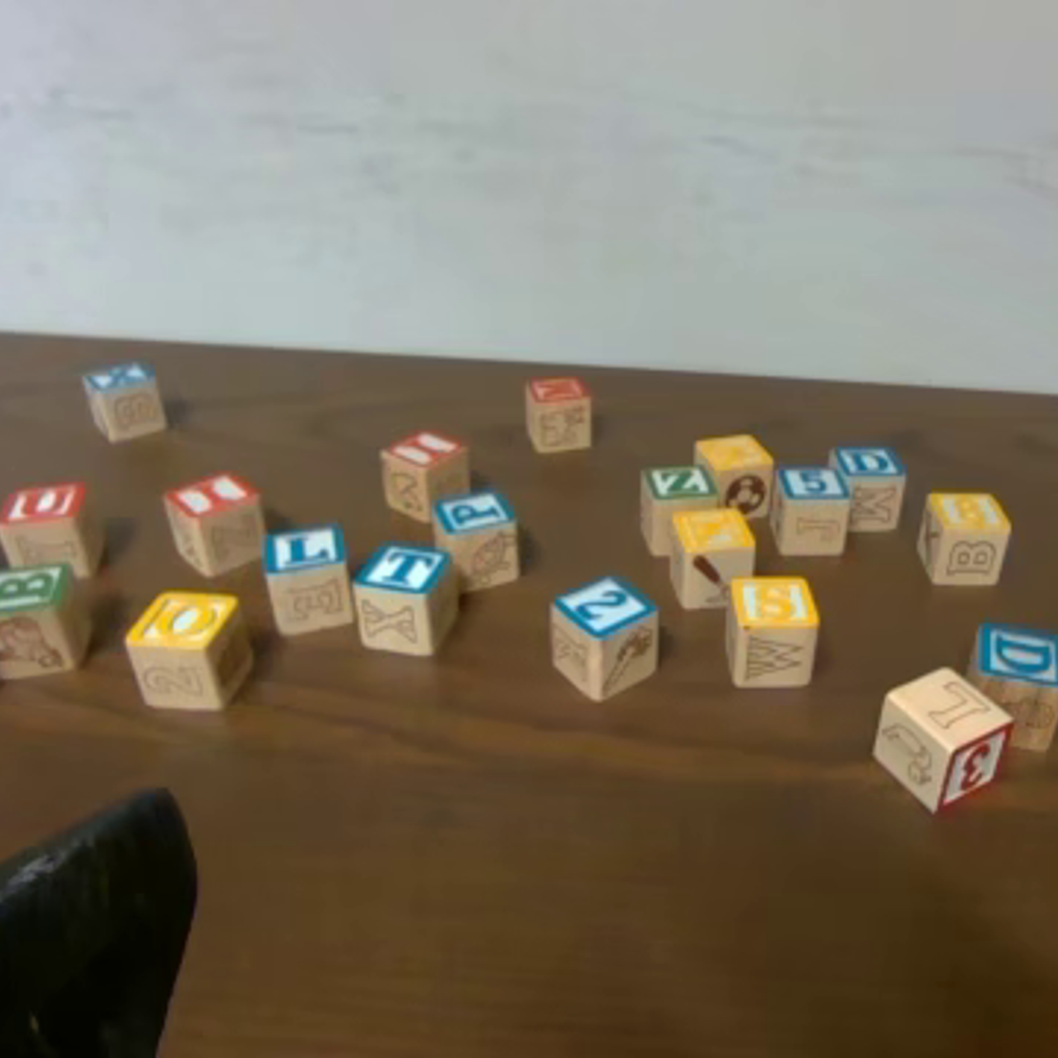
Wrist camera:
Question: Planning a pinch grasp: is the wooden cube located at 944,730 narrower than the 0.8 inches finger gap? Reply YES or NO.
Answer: NO.

